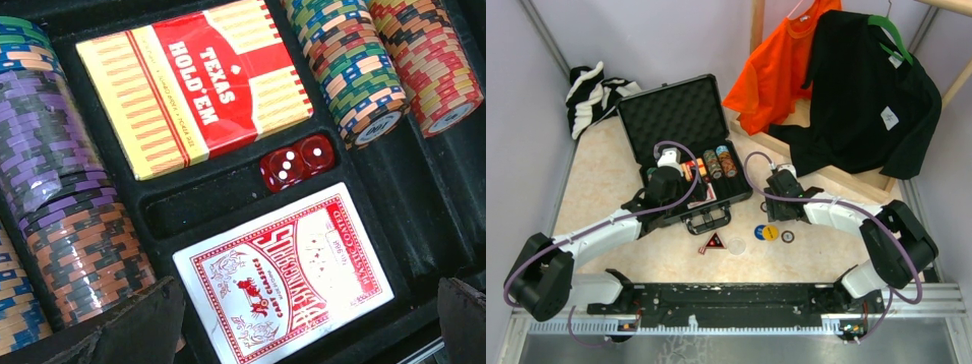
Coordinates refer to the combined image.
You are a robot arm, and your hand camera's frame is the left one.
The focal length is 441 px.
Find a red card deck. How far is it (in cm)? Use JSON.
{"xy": [283, 279], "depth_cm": 20.8}
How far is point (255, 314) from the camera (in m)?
0.202
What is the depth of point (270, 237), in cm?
20.9
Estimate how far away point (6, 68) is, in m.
0.163
